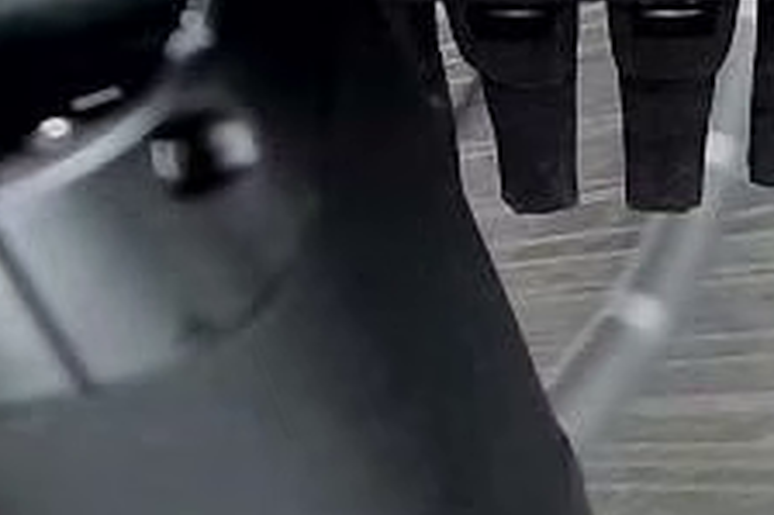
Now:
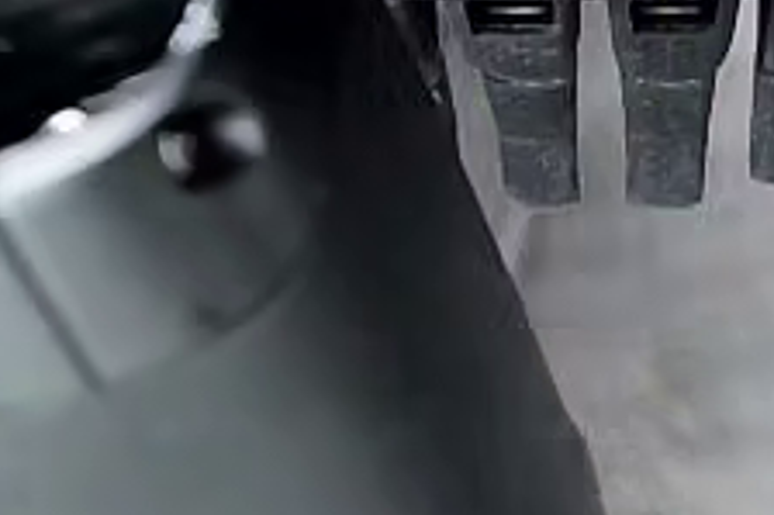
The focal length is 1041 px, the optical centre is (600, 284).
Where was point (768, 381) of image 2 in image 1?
out of view
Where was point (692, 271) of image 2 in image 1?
out of view
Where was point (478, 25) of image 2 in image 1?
on the gripper
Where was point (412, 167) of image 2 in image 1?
on the gripper
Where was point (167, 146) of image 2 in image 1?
on the gripper
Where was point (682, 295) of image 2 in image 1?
out of view
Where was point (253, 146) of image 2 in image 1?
on the gripper
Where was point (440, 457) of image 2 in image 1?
on the gripper
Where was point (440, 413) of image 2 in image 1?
on the gripper
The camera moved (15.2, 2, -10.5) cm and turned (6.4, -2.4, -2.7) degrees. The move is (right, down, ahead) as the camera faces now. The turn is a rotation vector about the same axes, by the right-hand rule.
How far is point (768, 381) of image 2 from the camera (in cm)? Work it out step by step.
Same point in image 1: out of view, so can't triangulate
Depth ≈ 71.0 cm
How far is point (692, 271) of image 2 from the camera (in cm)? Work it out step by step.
Same point in image 1: out of view, so can't triangulate
Depth ≈ 75.7 cm
